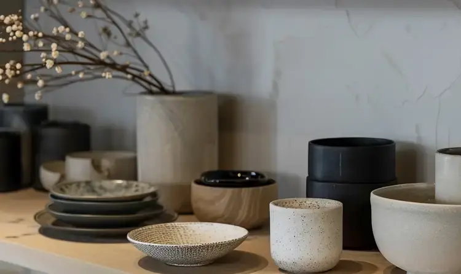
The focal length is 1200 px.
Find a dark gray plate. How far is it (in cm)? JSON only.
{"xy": [95, 232], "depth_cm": 163.2}
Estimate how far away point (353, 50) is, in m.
1.686
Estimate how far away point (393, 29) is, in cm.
164.0
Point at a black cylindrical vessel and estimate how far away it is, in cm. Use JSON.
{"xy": [350, 209], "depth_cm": 155.9}
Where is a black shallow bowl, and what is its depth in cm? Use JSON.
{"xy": [104, 218], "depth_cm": 163.0}
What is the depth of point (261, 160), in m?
1.820
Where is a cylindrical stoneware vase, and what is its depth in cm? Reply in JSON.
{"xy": [176, 143], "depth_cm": 178.4}
